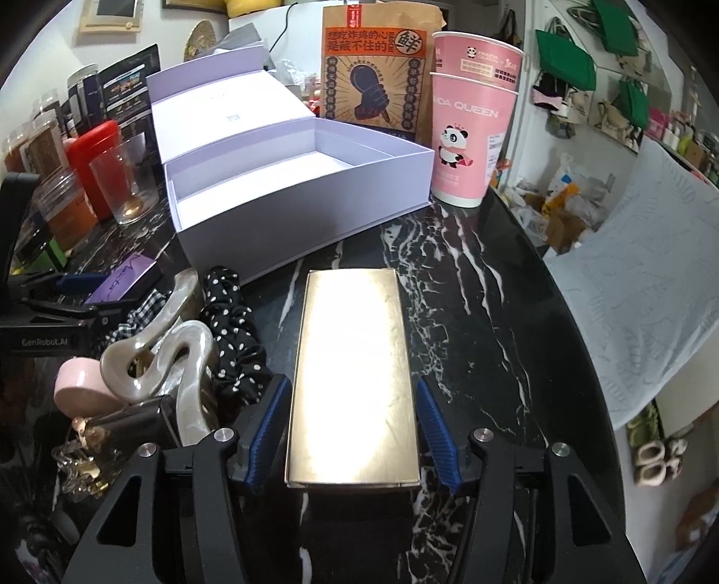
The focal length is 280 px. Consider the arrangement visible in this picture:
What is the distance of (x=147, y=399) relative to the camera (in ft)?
0.290

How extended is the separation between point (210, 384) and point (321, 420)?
0.055 m

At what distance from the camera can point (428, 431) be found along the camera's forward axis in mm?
89

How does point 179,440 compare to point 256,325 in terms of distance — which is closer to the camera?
point 179,440

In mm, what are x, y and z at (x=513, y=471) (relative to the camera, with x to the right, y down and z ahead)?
(43, 44, 56)

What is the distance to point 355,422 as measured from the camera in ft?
0.287

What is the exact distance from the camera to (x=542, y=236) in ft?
4.693

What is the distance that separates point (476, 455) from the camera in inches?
2.68

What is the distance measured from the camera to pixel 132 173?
226 millimetres

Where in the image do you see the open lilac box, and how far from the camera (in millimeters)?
(288, 198), 162 millimeters

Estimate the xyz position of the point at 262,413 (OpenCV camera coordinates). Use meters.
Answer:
(-0.031, 0.036, 0.084)

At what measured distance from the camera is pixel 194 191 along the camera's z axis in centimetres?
29.0

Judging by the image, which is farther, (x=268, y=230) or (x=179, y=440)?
(x=268, y=230)

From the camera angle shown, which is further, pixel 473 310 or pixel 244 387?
pixel 473 310

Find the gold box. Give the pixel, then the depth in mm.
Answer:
(353,382), 97 mm

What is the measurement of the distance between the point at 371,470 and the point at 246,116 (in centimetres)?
41.4

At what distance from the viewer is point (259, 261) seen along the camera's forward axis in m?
0.179

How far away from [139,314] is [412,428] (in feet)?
0.581

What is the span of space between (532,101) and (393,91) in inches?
67.88
